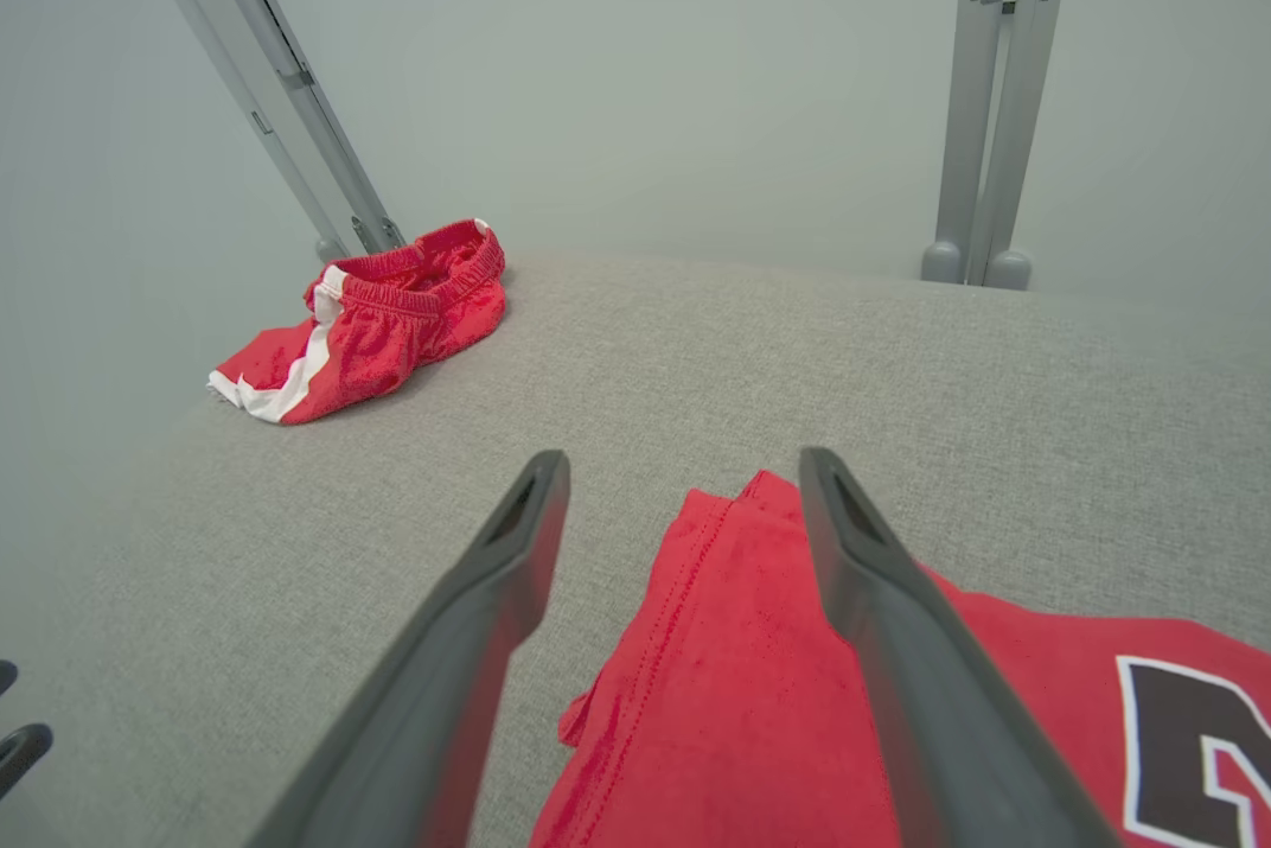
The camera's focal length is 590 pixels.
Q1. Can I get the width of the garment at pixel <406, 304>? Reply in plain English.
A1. 97 millimetres, roughly.

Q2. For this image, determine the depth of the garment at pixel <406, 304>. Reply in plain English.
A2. The camera is 388 millimetres from the garment at pixel <406, 304>.

